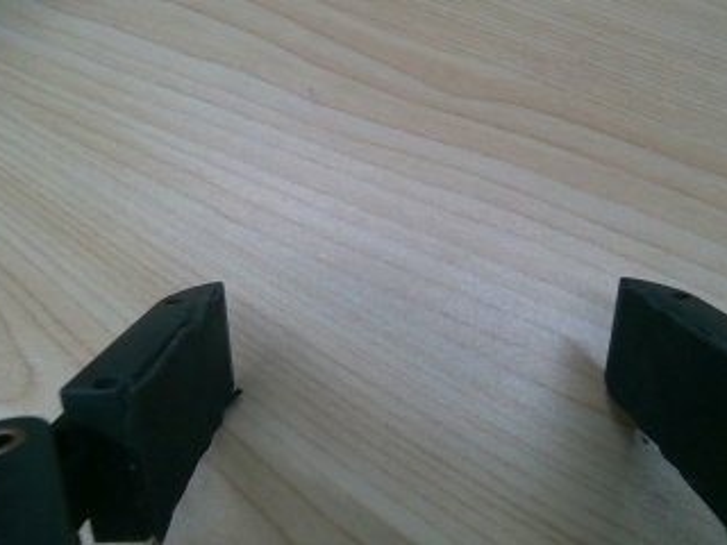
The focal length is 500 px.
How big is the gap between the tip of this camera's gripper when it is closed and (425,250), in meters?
0.01

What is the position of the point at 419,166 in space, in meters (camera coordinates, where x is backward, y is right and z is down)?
(-0.131, 0.015, -0.028)

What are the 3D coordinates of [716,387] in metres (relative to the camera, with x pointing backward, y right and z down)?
(-0.064, 0.047, 0.015)

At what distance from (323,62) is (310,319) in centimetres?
8.5

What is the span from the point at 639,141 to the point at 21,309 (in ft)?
0.53

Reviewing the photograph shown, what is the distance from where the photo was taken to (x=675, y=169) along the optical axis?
129mm

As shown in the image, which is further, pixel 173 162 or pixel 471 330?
pixel 173 162

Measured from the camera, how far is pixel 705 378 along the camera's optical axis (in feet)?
0.22

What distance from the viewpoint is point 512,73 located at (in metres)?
0.15

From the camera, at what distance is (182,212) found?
0.13 metres

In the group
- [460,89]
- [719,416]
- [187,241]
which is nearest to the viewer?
[719,416]

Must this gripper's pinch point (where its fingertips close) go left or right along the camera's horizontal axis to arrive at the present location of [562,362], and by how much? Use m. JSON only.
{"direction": "right", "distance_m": 0.030}

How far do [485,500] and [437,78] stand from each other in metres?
0.12

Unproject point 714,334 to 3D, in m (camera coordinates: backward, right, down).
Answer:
(-0.066, 0.048, 0.009)

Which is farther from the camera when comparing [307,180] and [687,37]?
[687,37]

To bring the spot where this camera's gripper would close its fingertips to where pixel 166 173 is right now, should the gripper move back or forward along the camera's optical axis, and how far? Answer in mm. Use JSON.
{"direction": "forward", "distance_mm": 20}

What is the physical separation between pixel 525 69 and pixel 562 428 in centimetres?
10.7

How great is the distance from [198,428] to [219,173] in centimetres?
7.6

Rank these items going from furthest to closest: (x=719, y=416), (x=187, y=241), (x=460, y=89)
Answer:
(x=460, y=89) > (x=187, y=241) > (x=719, y=416)

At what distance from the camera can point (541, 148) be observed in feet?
0.44

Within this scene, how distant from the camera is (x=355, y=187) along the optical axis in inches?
5.06

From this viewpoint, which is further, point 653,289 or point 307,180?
point 307,180

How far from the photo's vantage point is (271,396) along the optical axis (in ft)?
0.34

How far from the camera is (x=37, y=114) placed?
144 millimetres

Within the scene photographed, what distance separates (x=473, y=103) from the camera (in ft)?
0.47

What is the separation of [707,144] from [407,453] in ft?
0.39

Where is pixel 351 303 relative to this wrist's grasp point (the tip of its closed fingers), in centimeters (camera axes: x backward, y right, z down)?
(-0.1, -1.5, 0.0)
